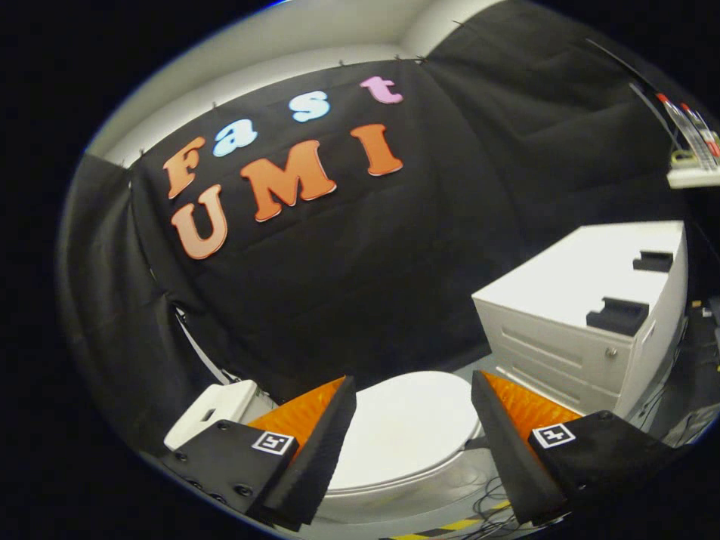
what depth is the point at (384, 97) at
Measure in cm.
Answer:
Around 102.3 cm.
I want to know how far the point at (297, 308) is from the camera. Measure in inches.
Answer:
Around 44.2 in.
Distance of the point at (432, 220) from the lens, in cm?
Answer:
Around 107.5 cm.
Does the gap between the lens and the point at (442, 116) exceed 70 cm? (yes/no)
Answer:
Yes.
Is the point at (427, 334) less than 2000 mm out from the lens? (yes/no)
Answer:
Yes.
